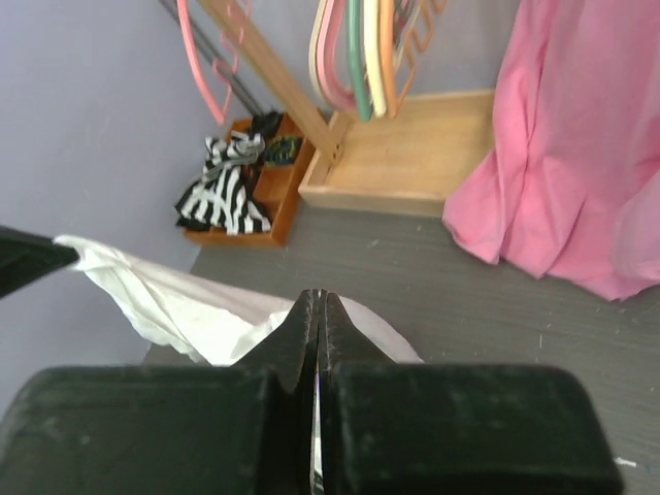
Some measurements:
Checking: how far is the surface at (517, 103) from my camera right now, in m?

Looking through the camera, the surface at (517, 103) is about 0.579 m away.

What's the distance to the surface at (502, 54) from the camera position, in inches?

The distance between the lens and the surface at (502, 54) is 27.5 in.

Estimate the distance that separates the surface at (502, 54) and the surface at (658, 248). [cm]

The 3D distance between the surface at (502, 54) and the surface at (658, 248) comes to 50.3 cm.

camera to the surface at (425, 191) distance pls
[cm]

From where the picture was taken, the surface at (425, 191) is about 72.8 cm away.

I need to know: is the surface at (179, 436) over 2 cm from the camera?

yes

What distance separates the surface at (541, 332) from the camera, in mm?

In camera coordinates, the surface at (541, 332) has a depth of 542 mm.

